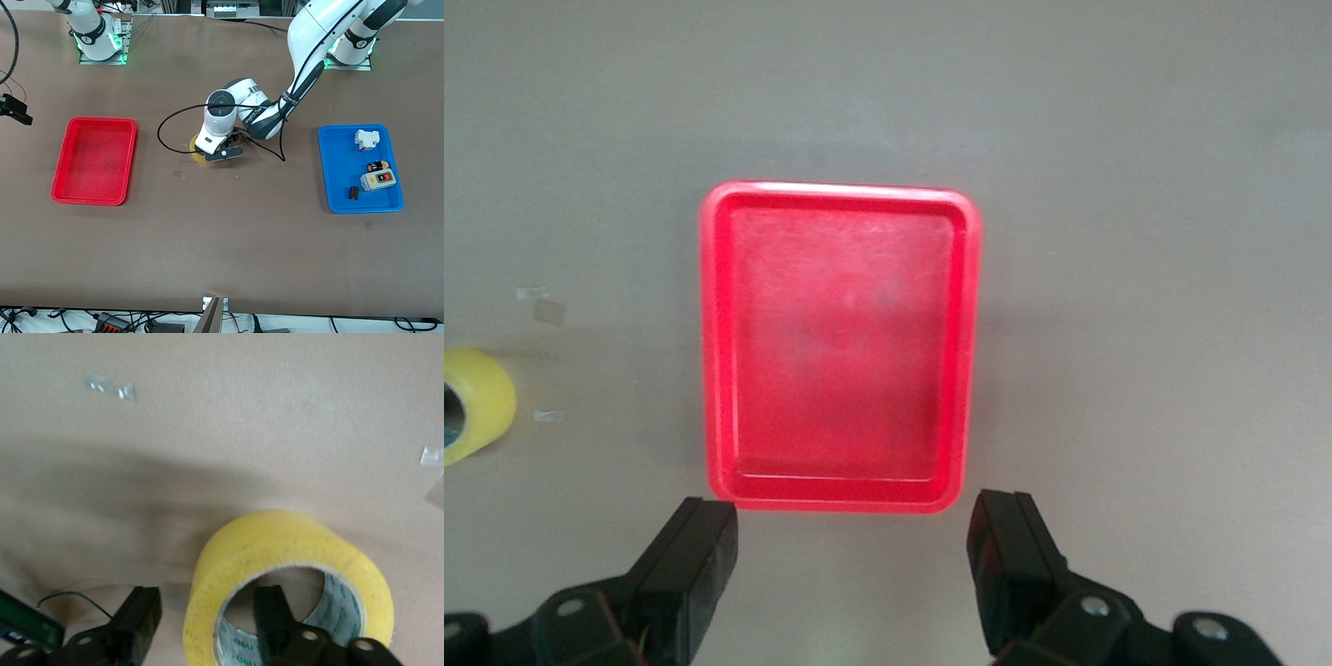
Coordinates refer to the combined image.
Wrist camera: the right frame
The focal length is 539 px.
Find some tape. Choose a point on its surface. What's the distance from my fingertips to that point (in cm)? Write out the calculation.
Where the fingertips would meet: pixel (856, 531), depth ≈ 16.4 cm
Tape: pixel (472, 401), depth ≈ 51.8 cm
Ahead = object depth − fingertip depth = 51.8 − 16.4 = 35.4 cm
Right of the fingertips ≈ -39.7 cm
Down from the fingertips ≈ 0.5 cm
Straight-line distance = √(ahead² + right² + down²) = √(35.4² + (-39.7)² + 0.5²) = 53.2 cm
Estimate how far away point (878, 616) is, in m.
0.625
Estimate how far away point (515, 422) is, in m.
0.567
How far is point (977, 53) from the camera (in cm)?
50.5
